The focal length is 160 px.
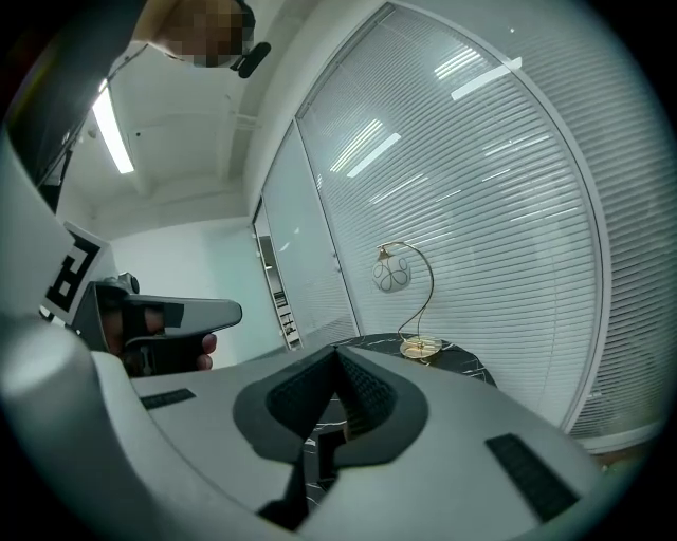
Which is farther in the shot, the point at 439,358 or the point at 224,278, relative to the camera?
the point at 224,278

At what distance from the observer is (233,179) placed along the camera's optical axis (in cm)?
266.3

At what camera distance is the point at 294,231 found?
1.349m

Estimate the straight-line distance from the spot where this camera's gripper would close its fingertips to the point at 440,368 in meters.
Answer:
0.476

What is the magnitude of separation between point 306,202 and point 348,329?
3.120ft

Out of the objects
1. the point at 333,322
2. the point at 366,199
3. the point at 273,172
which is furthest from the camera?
the point at 273,172

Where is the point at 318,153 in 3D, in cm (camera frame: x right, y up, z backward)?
(-12.8, 74.3, -89.9)

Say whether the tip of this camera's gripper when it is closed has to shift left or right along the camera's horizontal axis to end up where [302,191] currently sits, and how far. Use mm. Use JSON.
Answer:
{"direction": "left", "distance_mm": 275}

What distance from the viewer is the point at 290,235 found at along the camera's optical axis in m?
1.421

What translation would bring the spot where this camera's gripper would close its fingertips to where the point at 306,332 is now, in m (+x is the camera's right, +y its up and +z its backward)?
(-0.341, -0.640, -1.508)

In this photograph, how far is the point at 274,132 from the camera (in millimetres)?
1312

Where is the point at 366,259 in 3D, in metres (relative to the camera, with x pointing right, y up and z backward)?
(0.142, 0.043, -0.803)

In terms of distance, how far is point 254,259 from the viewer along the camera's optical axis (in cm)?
260.9

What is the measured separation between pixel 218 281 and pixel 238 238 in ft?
2.724

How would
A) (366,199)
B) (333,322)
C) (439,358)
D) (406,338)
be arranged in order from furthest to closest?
(333,322), (366,199), (406,338), (439,358)

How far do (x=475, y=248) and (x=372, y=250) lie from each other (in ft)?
1.439

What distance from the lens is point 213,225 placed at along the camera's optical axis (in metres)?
2.328

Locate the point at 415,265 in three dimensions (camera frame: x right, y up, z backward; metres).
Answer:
(0.312, 0.008, -0.612)

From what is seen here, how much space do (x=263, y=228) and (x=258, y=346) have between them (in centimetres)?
208.6

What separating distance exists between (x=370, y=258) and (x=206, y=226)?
2.953 m

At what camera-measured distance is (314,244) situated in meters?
1.129

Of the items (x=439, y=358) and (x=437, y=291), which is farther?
(x=437, y=291)

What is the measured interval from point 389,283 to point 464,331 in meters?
0.372

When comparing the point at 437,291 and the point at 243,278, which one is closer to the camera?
the point at 437,291

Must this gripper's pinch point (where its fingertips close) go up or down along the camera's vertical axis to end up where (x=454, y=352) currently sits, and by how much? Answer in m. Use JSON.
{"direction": "down", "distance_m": 0.222}

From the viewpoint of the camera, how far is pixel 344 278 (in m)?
0.963

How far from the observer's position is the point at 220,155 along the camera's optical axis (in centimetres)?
200.7
